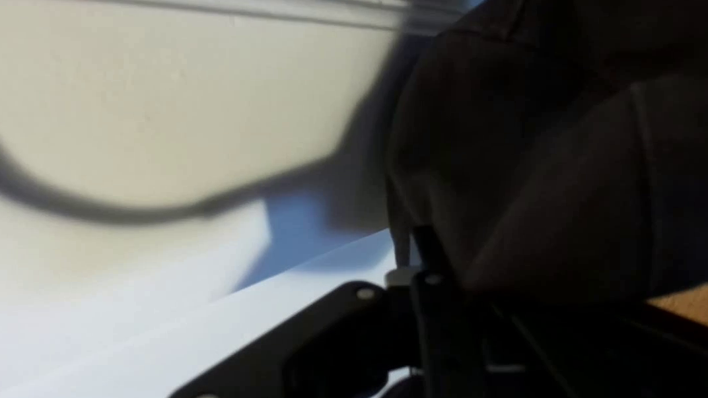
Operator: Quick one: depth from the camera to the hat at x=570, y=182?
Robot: The estimated depth of the hat at x=570, y=182 from the camera is 0.115 metres.
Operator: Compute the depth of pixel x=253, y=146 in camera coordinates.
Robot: Pixel x=253, y=146 appears at a camera distance of 0.155 metres.
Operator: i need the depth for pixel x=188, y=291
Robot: The picture puts pixel x=188, y=291 at a depth of 0.164 metres.
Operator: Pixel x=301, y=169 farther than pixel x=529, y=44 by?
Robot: Behind pixel x=529, y=44, at a greater camera distance, sits pixel x=301, y=169, by 0.031 metres.
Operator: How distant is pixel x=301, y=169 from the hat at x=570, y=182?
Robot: Between the hat at x=570, y=182 and pixel x=301, y=169, the distance is 0.094 metres.
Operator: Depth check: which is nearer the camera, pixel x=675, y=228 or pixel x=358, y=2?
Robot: Between pixel x=675, y=228 and pixel x=358, y=2, the one more in the foreground is pixel x=675, y=228.
